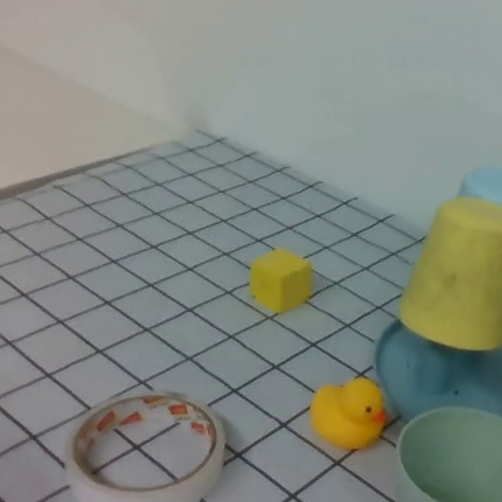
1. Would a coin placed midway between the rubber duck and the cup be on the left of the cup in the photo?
yes
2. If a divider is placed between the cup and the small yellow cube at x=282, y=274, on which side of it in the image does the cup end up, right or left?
right
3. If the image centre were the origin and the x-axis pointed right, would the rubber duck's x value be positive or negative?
positive
